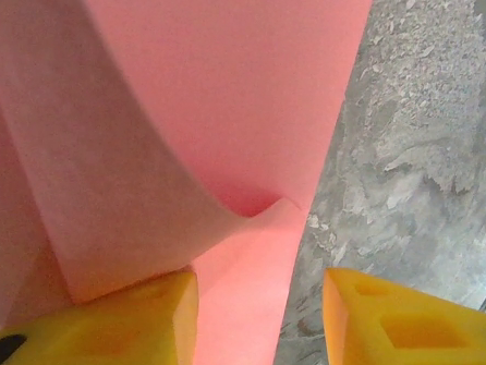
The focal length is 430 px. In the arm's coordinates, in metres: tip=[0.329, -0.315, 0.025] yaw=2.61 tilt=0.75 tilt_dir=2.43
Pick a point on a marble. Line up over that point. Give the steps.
Marble: at (461, 157)
Where the gripper would land: (228, 265)
Error right in the picture ≈ 0.134 m
Error up in the picture ≈ -0.035 m (as if seen from straight overhead; perspective puts the point's pixel above the landing spot)
Picture right, in the arm's axes = (cos(yaw), sin(yaw)) = (cos(2.61), sin(2.61)) = (-0.862, 0.507)
Picture up, in the arm's axes = (-sin(yaw), cos(yaw)) = (-0.507, -0.862)
Move = error right × picture right + error up × picture up = 0.134 × (-0.862, 0.507) + (-0.035) × (-0.507, -0.862) = (-0.098, 0.098) m
New position = tip + move = (0.329, -0.315) + (-0.098, 0.098) = (0.231, -0.217) m
Length of the move = √((-0.098)² + 0.098²) = 0.139 m
Lined up to begin with (within 0.02 m)? 0.139 ≥ 0.02, so no
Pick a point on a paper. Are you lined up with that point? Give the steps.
Paper: at (225, 44)
Where the gripper would land: (228, 265)
Error right in the picture ≈ 0.001 m
Error up in the picture ≈ 0.054 m
Picture right, in the arm's axes = (cos(yaw), sin(yaw)) = (cos(2.61), sin(2.61)) = (-0.862, 0.507)
Picture up, in the arm's axes = (-sin(yaw), cos(yaw)) = (-0.507, -0.862)
Move = error right × picture right + error up × picture up = 0.001 × (-0.862, 0.507) + 0.054 × (-0.507, -0.862) = (-0.028, -0.046) m
New position = tip + move = (0.329, -0.315) + (-0.028, -0.046) = (0.301, -0.361) m
Length of the move = √((-0.028)² + (-0.046)²) = 0.054 m
Lined up (within 0.02 m)? 0.054 ≥ 0.02, so no
